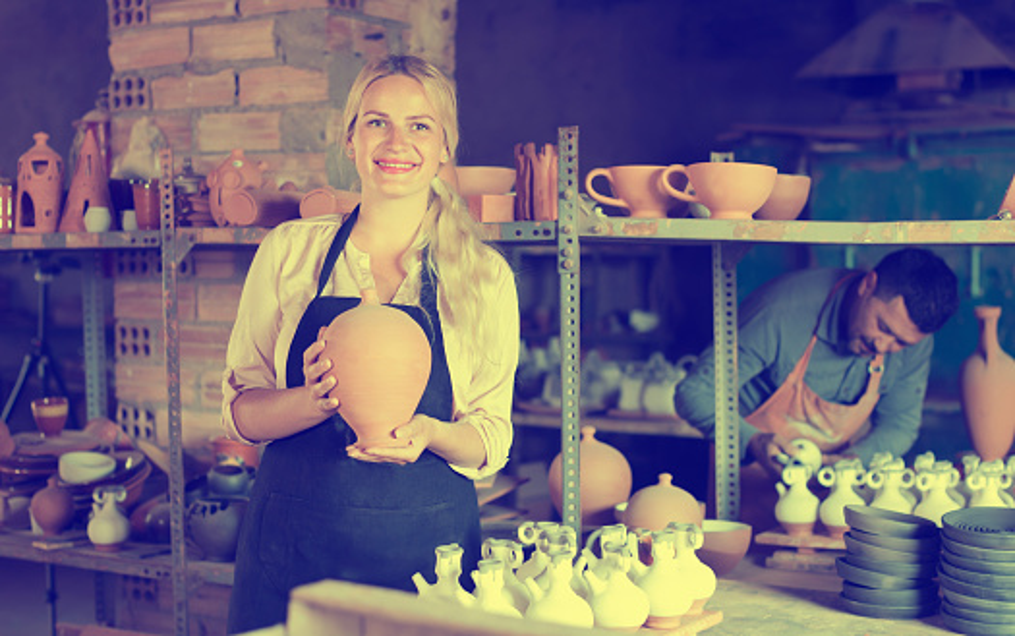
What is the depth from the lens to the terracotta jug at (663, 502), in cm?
273.4
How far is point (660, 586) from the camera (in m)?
2.273
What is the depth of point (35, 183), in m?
3.496
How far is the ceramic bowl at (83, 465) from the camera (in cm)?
349.6
